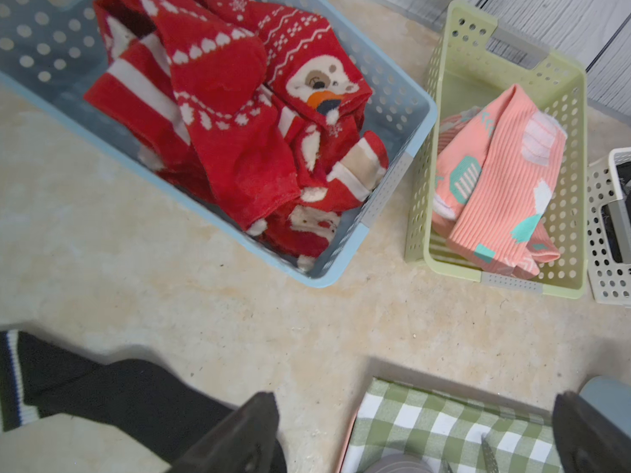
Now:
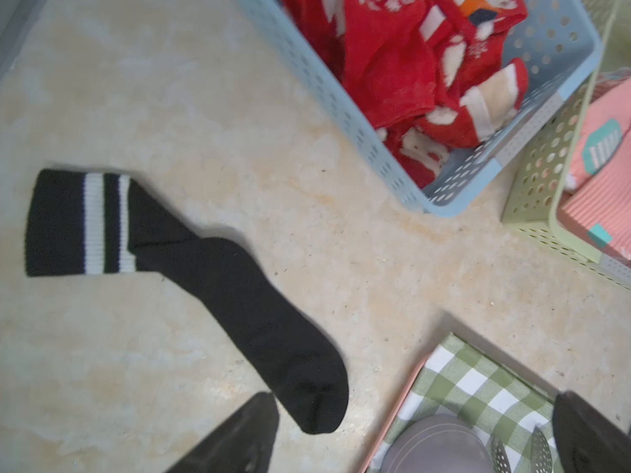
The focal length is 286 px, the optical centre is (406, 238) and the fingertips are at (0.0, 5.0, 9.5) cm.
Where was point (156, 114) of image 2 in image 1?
[38, 261]
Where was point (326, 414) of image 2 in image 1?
out of view
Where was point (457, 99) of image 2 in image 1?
[324, 177]
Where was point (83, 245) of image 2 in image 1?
out of view
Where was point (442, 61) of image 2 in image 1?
[301, 151]
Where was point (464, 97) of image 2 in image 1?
[331, 173]
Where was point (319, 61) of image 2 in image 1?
[172, 188]
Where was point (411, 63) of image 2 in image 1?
[269, 162]
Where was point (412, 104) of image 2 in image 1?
[278, 195]
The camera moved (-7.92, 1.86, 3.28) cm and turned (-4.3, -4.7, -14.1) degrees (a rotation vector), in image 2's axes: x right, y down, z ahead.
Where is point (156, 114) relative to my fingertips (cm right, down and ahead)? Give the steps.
Match in image 1: (38, 261)
Lens distortion: small
Without the rotation = (38, 261) rotated by (4.3, 4.7, 14.1) degrees = (99, 159)
Disparity in x = 99 − 156 = -57 px
Pixels from centre = 99 − 406 = -307 px
Depth = (focal length × move right − pixels from centre × move ahead) / disparity = (286 × (-7.92) − (-307) × 3.28) / (-57) = (-2265.12 − (-1006.96)) / (-57) = -1258.16 / (-57) = 22.1 cm
Right of the camera ≈ -19.4 cm
Down from the camera ≈ -9.1 cm
From the fingertips = (right, down, depth) − fingertips = (-19.4, -9.1, 22.1) − (0.0, 5.0, 9.5) = (-19.4, -14.1, 12.6) cm
Between the fingers? no
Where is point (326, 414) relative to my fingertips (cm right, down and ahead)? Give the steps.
Match in image 1: out of view, so can't triangulate
Estimated depth ≈ 24.0 cm
Right of the camera ≈ -6.7 cm
Down from the camera ≈ 13.8 cm
From the fingertips = (right, down, depth) − fingertips = (-6.7, 13.8, 24.0) − (0.0, 5.0, 9.5) = (-6.7, 8.8, 14.5) cm
Between the fingers? no
